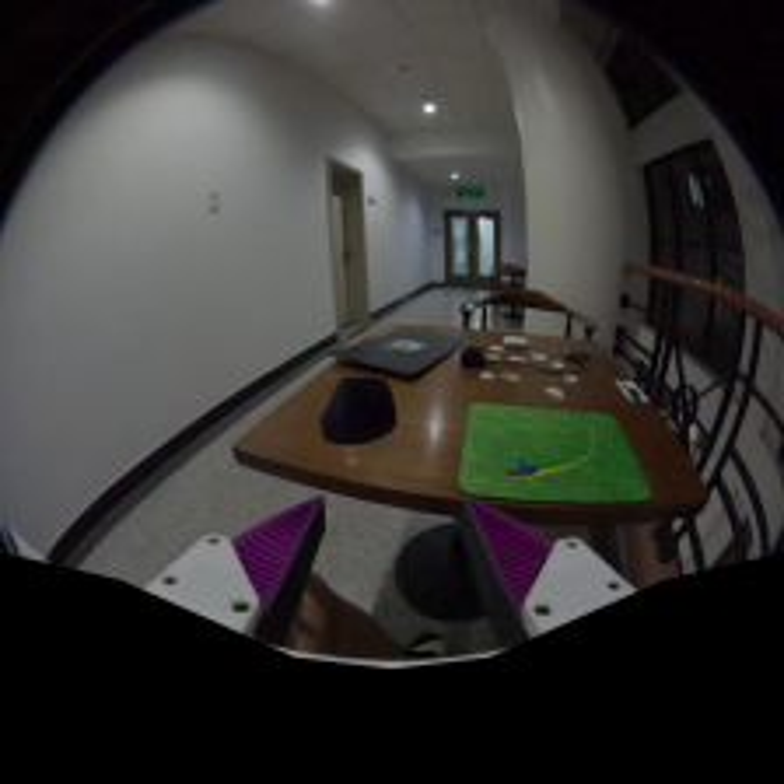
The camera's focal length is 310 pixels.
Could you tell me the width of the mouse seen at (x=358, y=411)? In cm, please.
about 9.3 cm
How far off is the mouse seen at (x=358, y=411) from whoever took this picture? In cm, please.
about 41.4 cm
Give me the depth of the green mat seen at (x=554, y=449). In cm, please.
about 36.4 cm
